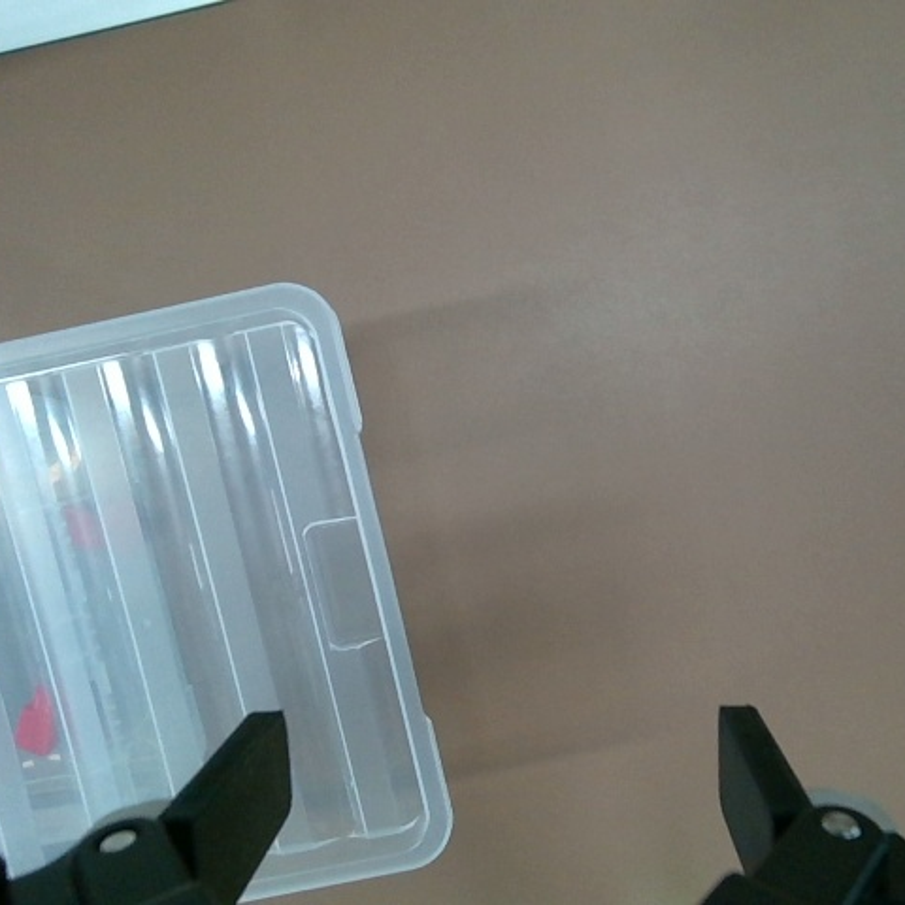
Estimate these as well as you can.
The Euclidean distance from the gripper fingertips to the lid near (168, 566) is 15.7 inches.
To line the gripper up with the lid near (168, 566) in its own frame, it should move 9.5 inches to the left and 2.0 inches down.
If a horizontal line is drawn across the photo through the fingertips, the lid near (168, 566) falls above it.
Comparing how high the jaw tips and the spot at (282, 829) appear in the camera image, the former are higher.
